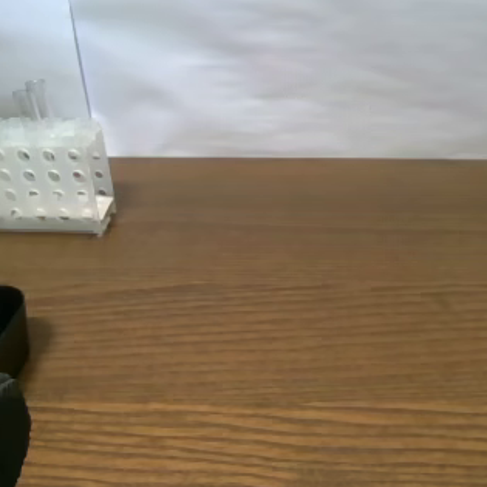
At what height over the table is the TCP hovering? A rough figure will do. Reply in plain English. The tool tip's height over the table is 17cm.
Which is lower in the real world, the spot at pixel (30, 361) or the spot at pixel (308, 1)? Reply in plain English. Of the spot at pixel (30, 361) and the spot at pixel (308, 1), the spot at pixel (30, 361) is lower.
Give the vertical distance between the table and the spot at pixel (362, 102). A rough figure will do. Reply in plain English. Relative to the table, the height of the spot at pixel (362, 102) is 7cm.
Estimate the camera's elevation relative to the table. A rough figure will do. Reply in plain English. The camera is 25cm above the table.
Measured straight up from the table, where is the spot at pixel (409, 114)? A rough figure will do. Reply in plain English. Measured up from the table, the spot at pixel (409, 114) is at 6cm.
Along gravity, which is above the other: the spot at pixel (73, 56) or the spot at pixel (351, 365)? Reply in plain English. Of the spot at pixel (73, 56) and the spot at pixel (351, 365), the spot at pixel (73, 56) is higher.
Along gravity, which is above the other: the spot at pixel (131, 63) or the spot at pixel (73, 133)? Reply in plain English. Of the spot at pixel (131, 63) and the spot at pixel (73, 133), the spot at pixel (131, 63) is higher.
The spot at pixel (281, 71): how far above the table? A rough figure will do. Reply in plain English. The spot at pixel (281, 71) is 10cm above the table.
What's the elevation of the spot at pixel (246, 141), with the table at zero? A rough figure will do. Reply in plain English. Measured up from the table, the spot at pixel (246, 141) is at 2cm.
